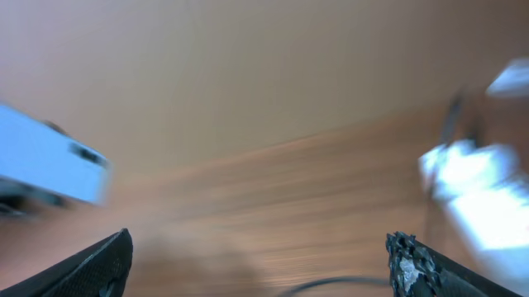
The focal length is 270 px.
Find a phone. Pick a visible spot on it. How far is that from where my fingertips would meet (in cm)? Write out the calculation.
Where the fingertips would meet: at (261, 246), depth: about 9.5 cm
Phone: at (48, 162), depth: about 29.0 cm
Ahead = object depth - fingertip depth = 29.0 - 9.5 = 19.5 cm
Right of the fingertips: about -23.3 cm
Down from the fingertips: about -1.9 cm
Total distance = sqrt(ahead^2 + right^2 + down^2) = sqrt(19.5^2 + (-23.3)^2 + (-1.9)^2) = 30.4 cm
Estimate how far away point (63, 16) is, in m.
0.594
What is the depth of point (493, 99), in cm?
49.8
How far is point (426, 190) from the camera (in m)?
0.353
